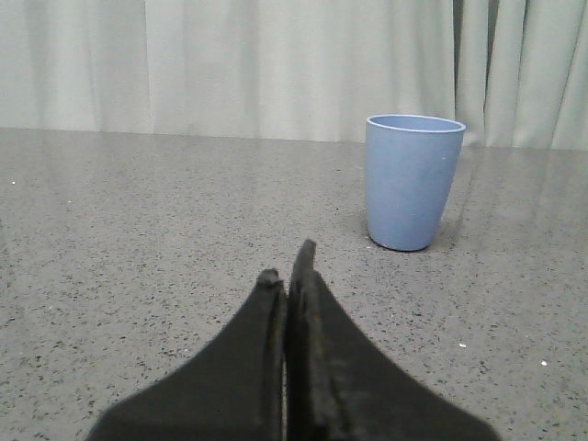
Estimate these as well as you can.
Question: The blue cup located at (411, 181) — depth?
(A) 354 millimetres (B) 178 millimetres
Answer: A

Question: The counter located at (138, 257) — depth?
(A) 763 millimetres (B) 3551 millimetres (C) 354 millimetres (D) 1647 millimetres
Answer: C

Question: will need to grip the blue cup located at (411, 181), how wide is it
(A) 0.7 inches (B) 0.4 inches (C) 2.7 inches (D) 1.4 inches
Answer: C

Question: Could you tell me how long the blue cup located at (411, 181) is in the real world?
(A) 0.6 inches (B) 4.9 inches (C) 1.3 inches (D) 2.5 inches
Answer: B

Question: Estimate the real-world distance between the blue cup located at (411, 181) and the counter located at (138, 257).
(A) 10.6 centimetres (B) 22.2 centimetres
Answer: B

